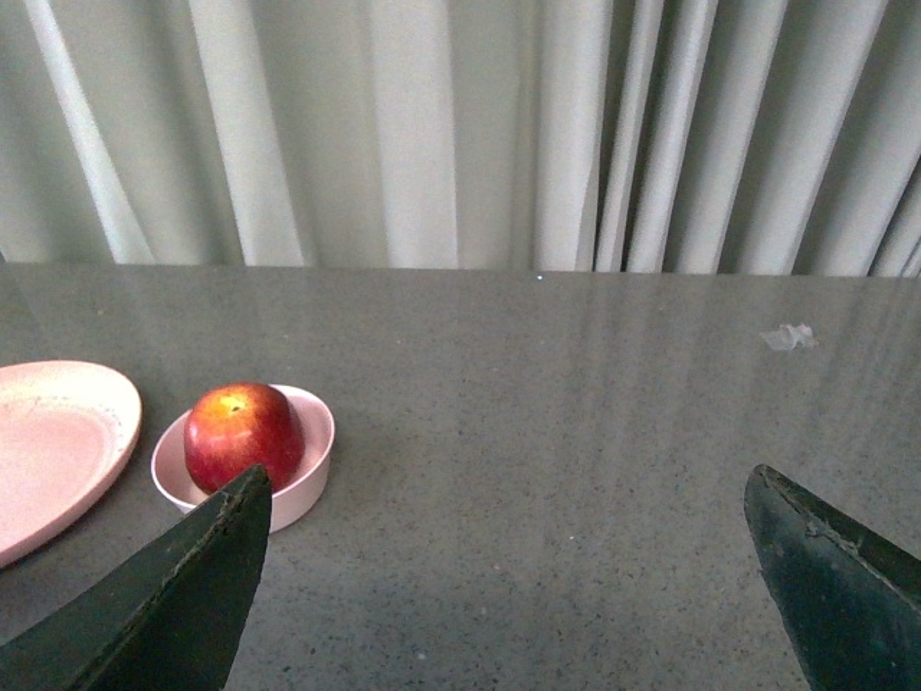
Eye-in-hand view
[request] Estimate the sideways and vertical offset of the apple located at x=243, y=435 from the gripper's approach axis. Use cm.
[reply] left by 14.3 cm, then down by 15.1 cm
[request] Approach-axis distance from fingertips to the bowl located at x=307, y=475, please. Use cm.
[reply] ~19.3 cm
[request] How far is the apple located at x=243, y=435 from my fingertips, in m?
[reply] ~0.291 m
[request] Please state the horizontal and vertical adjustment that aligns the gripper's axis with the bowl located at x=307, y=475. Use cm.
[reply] left by 10.4 cm, then down by 17.4 cm
